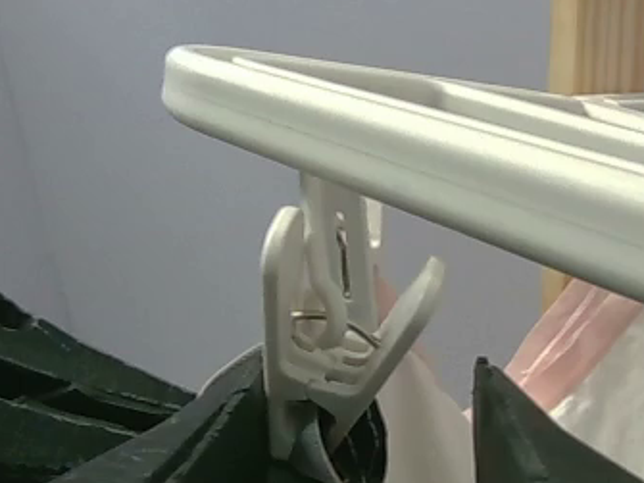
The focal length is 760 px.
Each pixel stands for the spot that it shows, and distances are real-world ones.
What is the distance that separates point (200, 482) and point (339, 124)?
58 mm

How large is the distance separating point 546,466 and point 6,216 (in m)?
0.838

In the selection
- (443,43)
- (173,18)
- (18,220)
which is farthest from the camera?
(18,220)

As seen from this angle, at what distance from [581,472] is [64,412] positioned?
0.099m

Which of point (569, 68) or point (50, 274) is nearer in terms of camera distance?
point (569, 68)

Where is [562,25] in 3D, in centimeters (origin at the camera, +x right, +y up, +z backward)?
(9.8, 8.8, -30.5)

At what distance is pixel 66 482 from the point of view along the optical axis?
8.9 cm

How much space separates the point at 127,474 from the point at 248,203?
58.9 cm

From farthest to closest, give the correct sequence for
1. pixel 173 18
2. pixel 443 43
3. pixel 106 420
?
pixel 173 18, pixel 443 43, pixel 106 420

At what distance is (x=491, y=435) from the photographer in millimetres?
115

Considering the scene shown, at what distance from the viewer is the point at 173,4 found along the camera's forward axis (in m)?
0.666

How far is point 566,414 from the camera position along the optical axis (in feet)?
1.076

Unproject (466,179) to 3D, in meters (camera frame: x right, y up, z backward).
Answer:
(0.020, 0.008, -0.104)

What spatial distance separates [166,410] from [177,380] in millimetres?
693

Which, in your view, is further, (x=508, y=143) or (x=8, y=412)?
(x=8, y=412)

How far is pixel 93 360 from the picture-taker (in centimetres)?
15.5

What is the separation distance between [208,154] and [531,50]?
1.049 feet

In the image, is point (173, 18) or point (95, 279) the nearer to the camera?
point (173, 18)

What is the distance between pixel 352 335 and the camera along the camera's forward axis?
0.137 meters

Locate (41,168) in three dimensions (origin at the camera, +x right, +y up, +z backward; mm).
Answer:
(-303, 78, -859)

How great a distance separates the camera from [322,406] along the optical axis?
0.468ft

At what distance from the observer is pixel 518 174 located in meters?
0.097

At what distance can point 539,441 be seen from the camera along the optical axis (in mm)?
96
